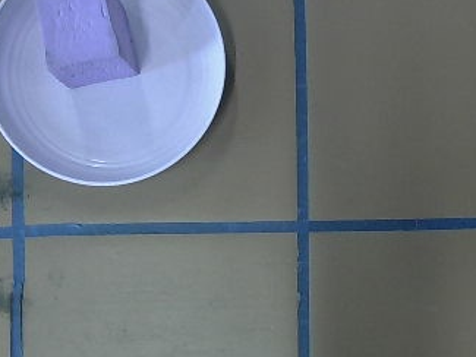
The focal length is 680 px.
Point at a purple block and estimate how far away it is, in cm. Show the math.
Location: (84, 22)
Edge pixels: (43, 42), (128, 25)
Span in pixels = sqrt((128 - 43)^2 + (42 - 25)^2) = 87 px
Actual span: about 6.8 cm
Distance from the camera = focal length * actual span / span in pixels = 680 * 6.8 / 87 = 53.1 cm
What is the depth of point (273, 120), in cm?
58.6
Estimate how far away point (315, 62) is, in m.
0.590
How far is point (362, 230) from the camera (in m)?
0.584
